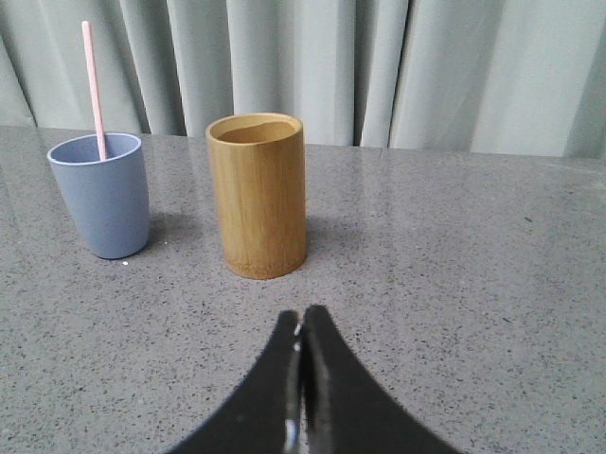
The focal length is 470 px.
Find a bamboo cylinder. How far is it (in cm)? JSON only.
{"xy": [258, 195], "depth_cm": 37.1}
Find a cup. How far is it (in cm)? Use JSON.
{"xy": [101, 195], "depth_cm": 40.3}
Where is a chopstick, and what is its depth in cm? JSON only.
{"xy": [92, 87], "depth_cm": 44.0}
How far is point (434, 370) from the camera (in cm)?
32.1
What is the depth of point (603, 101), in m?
0.611
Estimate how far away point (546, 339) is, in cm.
34.4
